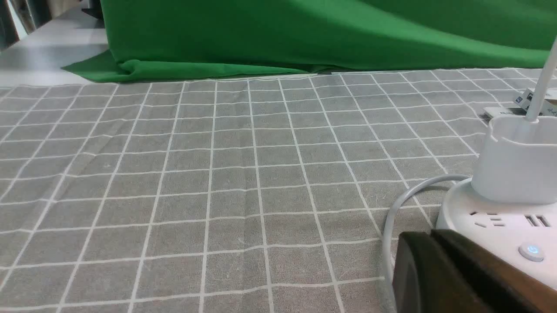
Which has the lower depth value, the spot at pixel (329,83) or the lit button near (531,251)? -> The lit button near (531,251).
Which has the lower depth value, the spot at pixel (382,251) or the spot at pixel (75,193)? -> The spot at pixel (382,251).
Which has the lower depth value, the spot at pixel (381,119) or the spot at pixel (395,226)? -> The spot at pixel (395,226).
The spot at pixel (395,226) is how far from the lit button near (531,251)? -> 10.3cm.
